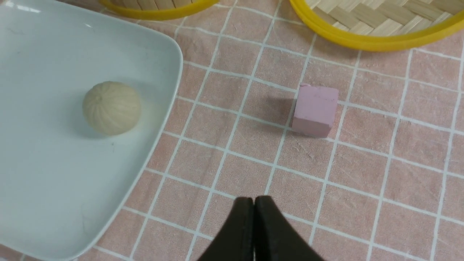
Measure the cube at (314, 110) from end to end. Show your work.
Real size ≈ 4.6 cm
Edge pixels: (311, 135), (319, 86)
Apparent size = √((319 − 311)² + (135 − 86)²) = 50 px
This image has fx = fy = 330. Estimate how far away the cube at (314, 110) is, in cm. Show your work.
Depth = focal length × real size / apparent size = 330 × 4.6 / 50 = 30.4 cm
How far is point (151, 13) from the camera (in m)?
0.363
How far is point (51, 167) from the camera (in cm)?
32.1
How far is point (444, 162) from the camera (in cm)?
29.2
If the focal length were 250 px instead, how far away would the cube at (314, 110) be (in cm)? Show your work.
Depth = focal length × real size / apparent size = 250 × 4.6 / 50 = 23.0 cm
